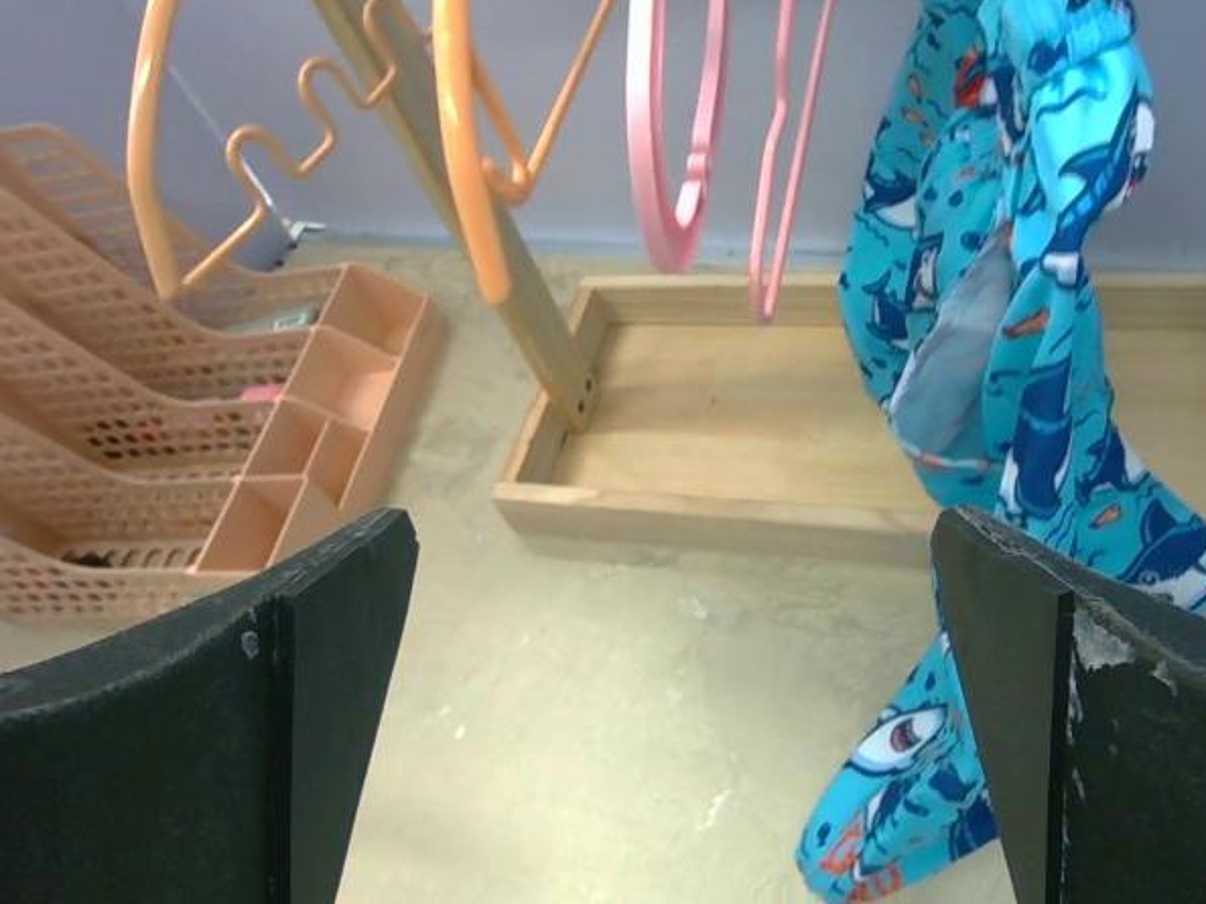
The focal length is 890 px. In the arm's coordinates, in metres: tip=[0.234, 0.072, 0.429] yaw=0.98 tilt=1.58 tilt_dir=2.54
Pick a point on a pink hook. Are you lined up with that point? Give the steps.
Pink hook: at (668, 222)
Where the gripper would land if it went straight down: below the picture
Offset right in the picture ~ -0.010 m
Offset up in the picture ~ 0.125 m
Picture right, in the arm's axes = (cos(yaw), sin(yaw)) = (cos(0.98), sin(0.98)) = (0.557, 0.830)
Picture up, in the arm's axes = (-sin(yaw), cos(yaw)) = (-0.830, 0.557)
Move = offset right * picture right + offset up * picture up = -0.010 * (0.557, 0.830) + 0.125 * (-0.830, 0.557) = (-0.109, 0.061) m
Target = tip + move = (0.234, 0.072) + (-0.109, 0.061) = (0.125, 0.133) m
Length of the move = sqrt((-0.109)**2 + 0.061**2) = 0.125 m
Lined up (within 0.02 m)? 0.125 >= 0.02, so no
